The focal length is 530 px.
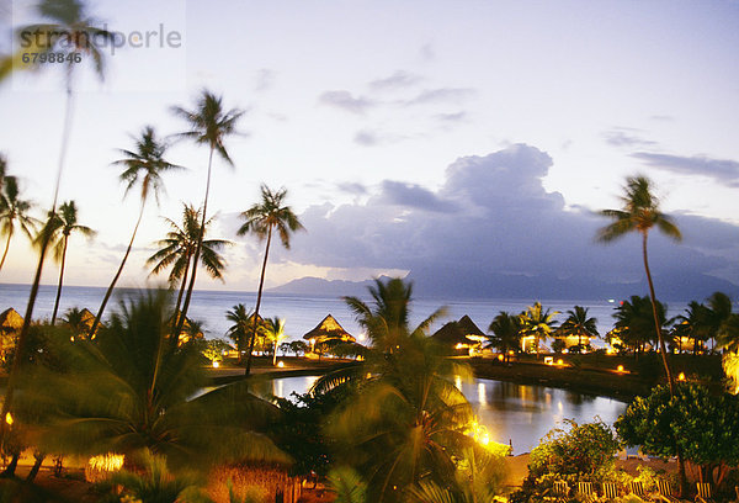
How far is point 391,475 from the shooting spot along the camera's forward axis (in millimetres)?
11266

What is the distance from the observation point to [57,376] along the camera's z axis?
960cm

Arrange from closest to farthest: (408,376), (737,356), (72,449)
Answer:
(72,449), (408,376), (737,356)

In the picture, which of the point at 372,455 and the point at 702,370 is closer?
the point at 372,455

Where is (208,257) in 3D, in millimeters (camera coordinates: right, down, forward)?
(-7496, 258, 24875)

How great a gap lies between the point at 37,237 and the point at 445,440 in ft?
68.1

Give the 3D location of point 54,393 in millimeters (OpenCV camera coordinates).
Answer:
(-5568, 2517, 9438)

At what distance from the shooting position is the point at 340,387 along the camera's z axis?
45.8 feet

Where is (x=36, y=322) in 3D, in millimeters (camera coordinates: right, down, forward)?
(-9013, 1916, 14430)

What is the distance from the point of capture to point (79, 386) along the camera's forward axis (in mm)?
9516

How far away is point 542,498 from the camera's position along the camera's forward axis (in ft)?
37.9

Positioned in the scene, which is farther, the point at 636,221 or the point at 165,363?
the point at 636,221

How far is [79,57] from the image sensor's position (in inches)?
428

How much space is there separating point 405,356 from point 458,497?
13.7ft

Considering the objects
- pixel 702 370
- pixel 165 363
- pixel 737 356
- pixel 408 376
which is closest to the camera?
pixel 165 363

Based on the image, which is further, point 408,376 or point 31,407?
point 408,376

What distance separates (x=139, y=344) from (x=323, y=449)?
4819 mm

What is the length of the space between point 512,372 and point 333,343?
22073mm

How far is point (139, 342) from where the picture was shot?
1029 centimetres

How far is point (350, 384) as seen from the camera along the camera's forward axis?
1392 centimetres

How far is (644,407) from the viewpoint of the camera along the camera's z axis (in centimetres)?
1401

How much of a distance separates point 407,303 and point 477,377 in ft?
82.6

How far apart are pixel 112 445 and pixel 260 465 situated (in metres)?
3.27
